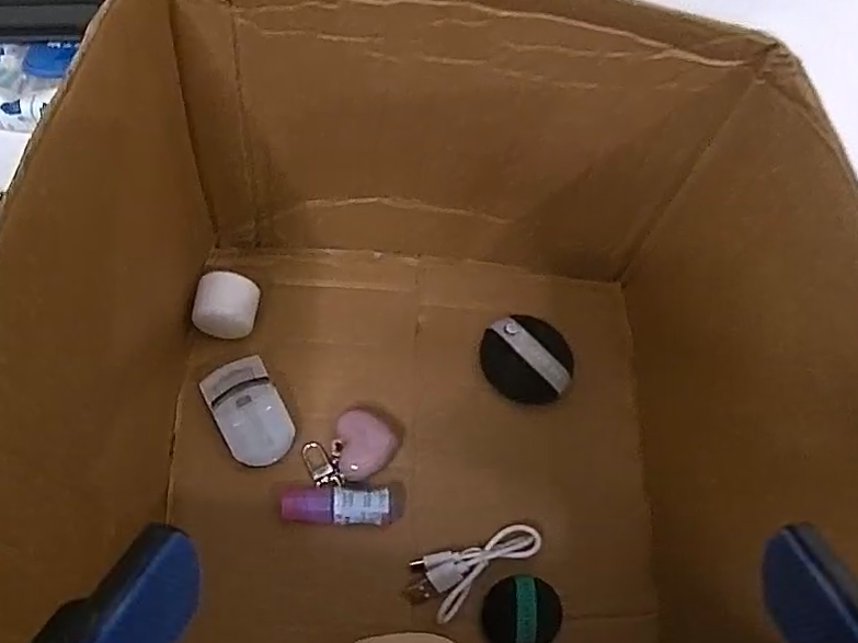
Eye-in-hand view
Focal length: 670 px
Q1. If this photo were flipped upside down, would the white cap at (226,305) appear below the white eyelash curler?
A1. yes

Q2. Explaining to a person looking back at the camera: is the white cap at (226,305) on their right or left relative to the pink heart keychain?
A2. right

